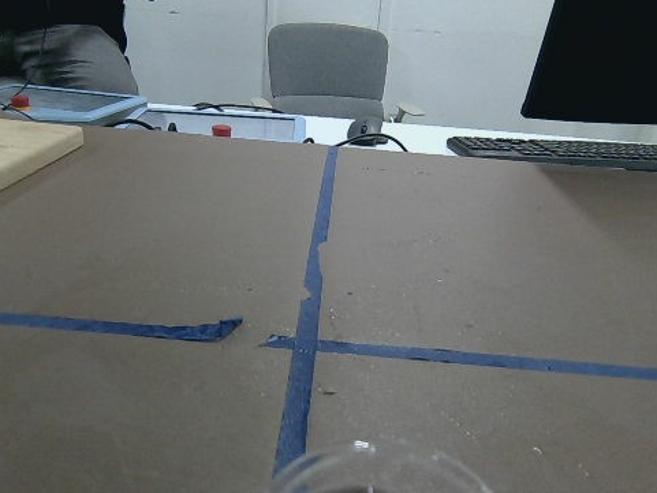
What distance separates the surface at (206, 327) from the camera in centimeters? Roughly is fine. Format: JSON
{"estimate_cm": 30}
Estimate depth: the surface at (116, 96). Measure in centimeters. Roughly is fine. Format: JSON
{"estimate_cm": 120}
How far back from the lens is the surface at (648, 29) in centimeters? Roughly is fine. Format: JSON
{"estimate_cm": 70}
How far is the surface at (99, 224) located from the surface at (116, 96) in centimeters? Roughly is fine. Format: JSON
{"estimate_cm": 87}
